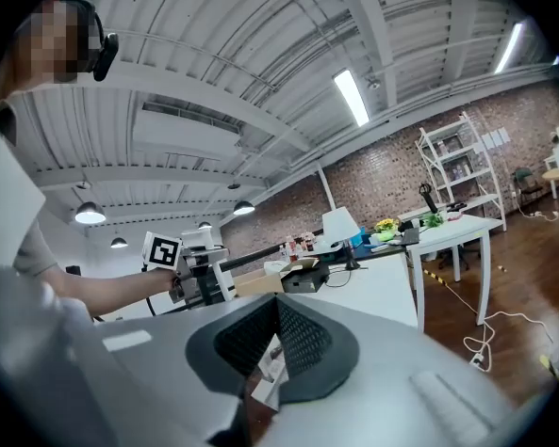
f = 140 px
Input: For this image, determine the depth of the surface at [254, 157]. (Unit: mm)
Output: approx. 2880 mm
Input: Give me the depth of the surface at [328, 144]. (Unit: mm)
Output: approx. 2596 mm
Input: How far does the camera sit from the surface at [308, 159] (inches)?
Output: approx. 122.8 in
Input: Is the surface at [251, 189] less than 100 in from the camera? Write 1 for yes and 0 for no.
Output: 0
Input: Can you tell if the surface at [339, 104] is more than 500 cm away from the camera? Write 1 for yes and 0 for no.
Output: 0
